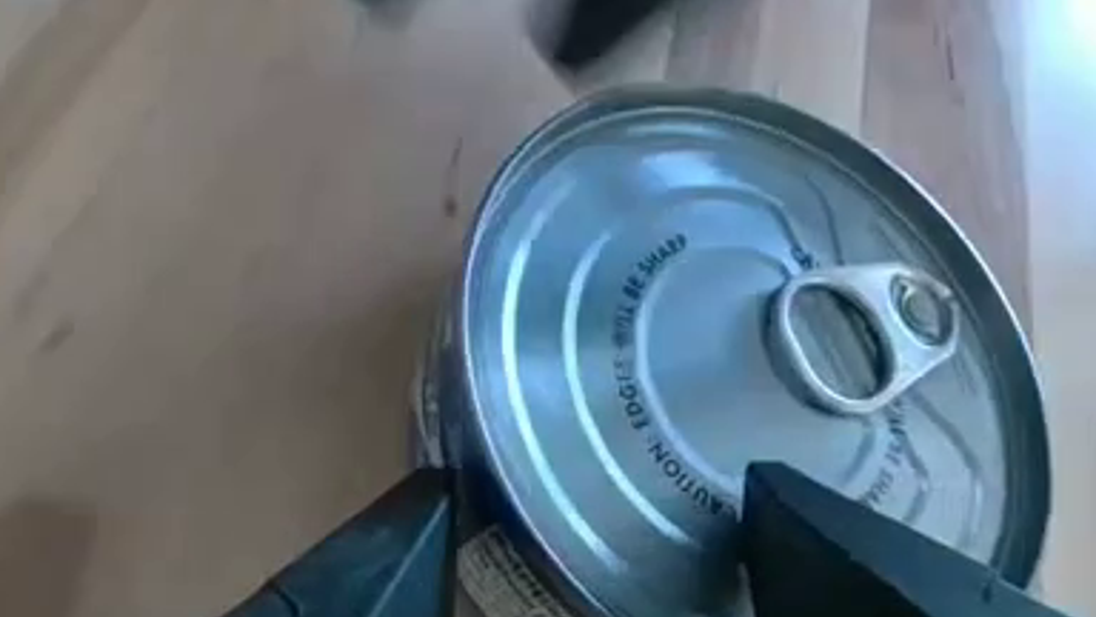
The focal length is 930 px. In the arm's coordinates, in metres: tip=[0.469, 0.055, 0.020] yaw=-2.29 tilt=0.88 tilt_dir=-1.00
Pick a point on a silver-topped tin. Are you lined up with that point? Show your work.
Silver-topped tin: pixel (752, 412)
Where the gripper would land if it went straight down: (615, 502)
Offset right in the picture ≈ 0.015 m
Offset up in the picture ≈ 0.010 m
Picture right, in the arm's axes = (cos(yaw), sin(yaw)) = (cos(-2.29), sin(-2.29)) = (-0.659, -0.752)
Picture up, in the arm's axes = (-sin(yaw), cos(yaw)) = (0.752, -0.659)
Move = offset right · picture right + offset up · picture up = 0.015 · (-0.659, -0.752) + 0.010 · (0.752, -0.659) = (-0.002, -0.018) m
New position = tip + move = (0.469, 0.055) + (-0.002, -0.018) = (0.467, 0.037) m
Length of the move = √((-0.002)² + (-0.018)²) = 0.018 m
Lined up (within 0.02 m)? 0.018 < 0.02, so yes
